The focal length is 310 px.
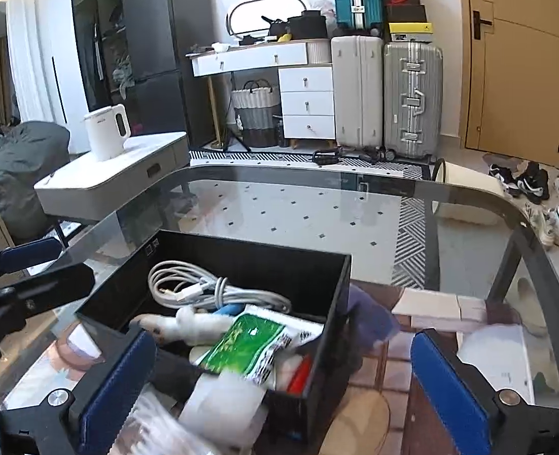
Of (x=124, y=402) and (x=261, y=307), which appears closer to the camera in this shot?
(x=124, y=402)

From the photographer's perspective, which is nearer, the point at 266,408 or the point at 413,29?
the point at 266,408

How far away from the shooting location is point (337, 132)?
6.141 feet

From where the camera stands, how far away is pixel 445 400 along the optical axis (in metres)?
0.073

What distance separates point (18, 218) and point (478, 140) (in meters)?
3.035

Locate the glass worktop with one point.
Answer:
(447, 218)

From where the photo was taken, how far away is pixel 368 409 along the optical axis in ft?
0.608

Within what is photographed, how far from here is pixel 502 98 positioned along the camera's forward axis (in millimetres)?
1671

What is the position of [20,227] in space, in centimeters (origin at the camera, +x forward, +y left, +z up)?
(128.2, 143.5, 2.8)

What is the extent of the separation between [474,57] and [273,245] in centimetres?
227.9

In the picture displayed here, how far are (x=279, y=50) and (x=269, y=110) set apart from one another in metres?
0.443

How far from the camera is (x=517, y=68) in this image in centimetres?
149.5

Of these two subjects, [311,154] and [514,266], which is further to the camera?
[311,154]

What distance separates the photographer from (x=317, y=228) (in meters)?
0.432

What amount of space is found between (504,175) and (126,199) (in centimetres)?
181.2

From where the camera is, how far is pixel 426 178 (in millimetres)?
1555

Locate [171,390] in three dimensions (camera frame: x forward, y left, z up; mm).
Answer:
(181, 74, -109)

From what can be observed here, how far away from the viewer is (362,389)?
20.1 centimetres
